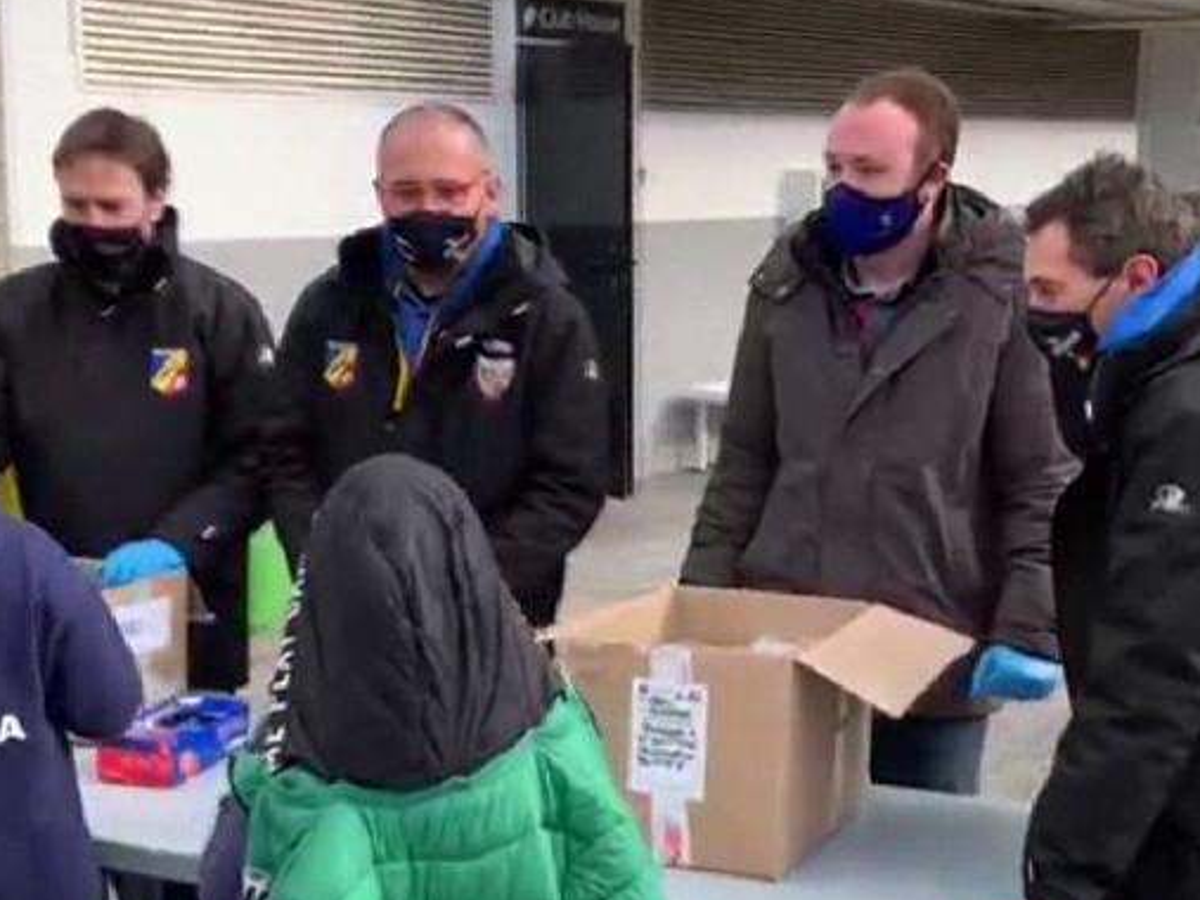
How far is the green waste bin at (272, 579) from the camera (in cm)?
560.5
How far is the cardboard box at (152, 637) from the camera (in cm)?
312.3
